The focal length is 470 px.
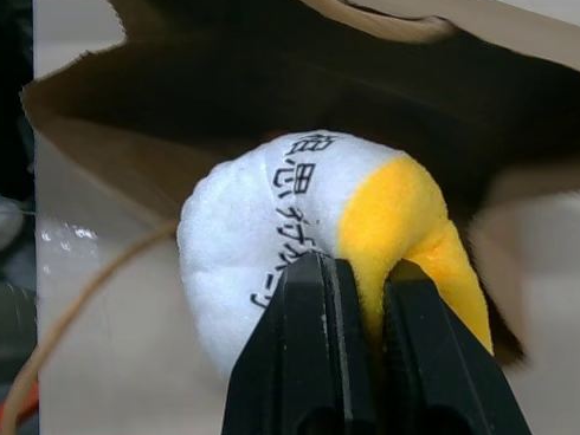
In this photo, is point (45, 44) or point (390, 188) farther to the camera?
point (45, 44)

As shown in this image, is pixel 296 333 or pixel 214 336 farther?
pixel 214 336

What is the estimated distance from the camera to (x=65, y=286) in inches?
8.63

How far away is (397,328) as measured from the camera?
68 mm

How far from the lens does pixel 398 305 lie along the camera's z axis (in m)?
0.07

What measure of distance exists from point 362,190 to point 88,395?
0.16m

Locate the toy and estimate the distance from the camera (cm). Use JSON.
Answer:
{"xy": [284, 202], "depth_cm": 10.8}

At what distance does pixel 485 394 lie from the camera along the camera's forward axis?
60 millimetres

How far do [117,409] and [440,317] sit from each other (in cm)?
16.5

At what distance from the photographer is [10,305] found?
0.44 m

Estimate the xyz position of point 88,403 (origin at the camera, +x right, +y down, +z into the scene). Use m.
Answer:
(-0.083, 0.077, 0.191)

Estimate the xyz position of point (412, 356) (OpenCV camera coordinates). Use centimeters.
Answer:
(1.7, 1.9, 6.4)

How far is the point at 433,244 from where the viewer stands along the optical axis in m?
0.09

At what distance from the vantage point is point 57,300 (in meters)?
0.21

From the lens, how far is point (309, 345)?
0.06m

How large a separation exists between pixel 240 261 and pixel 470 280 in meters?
0.05

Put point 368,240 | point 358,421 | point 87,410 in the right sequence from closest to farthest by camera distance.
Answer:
1. point 358,421
2. point 368,240
3. point 87,410
